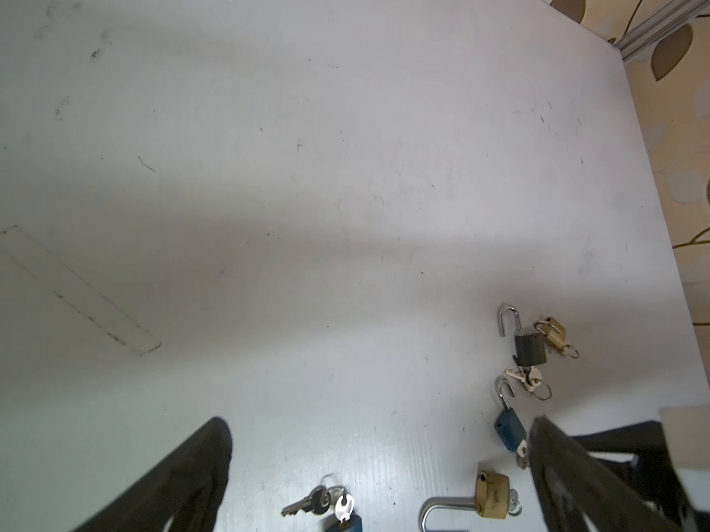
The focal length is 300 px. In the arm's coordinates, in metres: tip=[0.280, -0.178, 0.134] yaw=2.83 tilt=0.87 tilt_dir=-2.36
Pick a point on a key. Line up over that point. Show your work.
Key: at (315, 503)
Where the gripper would land: (289, 395)
Gap right in the picture: about 0.021 m
Gap up in the picture: about -0.062 m
Picture right, in the arm's axes = (cos(yaw), sin(yaw)) = (cos(2.83), sin(2.83)) = (-0.952, 0.307)
Picture up, in the arm's axes = (-sin(yaw), cos(yaw)) = (-0.307, -0.952)
Move = gap right * picture right + gap up * picture up = 0.021 * (-0.952, 0.307) + (-0.062) * (-0.307, -0.952) = (-0.001, 0.065) m
Goal = tip + move = (0.280, -0.178) + (-0.001, 0.065) = (0.279, -0.113) m
Length of the move = sqrt((-0.001)^2 + 0.065^2) = 0.065 m
Already lined up (within 0.02 m)? 0.065 >= 0.02, so no
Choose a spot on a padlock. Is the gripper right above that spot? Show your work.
Padlock: at (492, 483)
Where the gripper would land: (289, 395)
Gap right in the picture: about 0.169 m
Gap up in the picture: about -0.072 m
Picture right, in the arm's axes = (cos(yaw), sin(yaw)) = (cos(2.83), sin(2.83)) = (-0.952, 0.307)
Picture up, in the arm's axes = (-sin(yaw), cos(yaw)) = (-0.307, -0.952)
Move = gap right * picture right + gap up * picture up = 0.169 * (-0.952, 0.307) + (-0.072) * (-0.307, -0.952) = (-0.139, 0.120) m
Goal = tip + move = (0.280, -0.178) + (-0.139, 0.120) = (0.141, -0.058) m
Length of the move = sqrt((-0.139)^2 + 0.120^2) = 0.184 m
Lined up (within 0.02 m)? 0.184 >= 0.02, so no
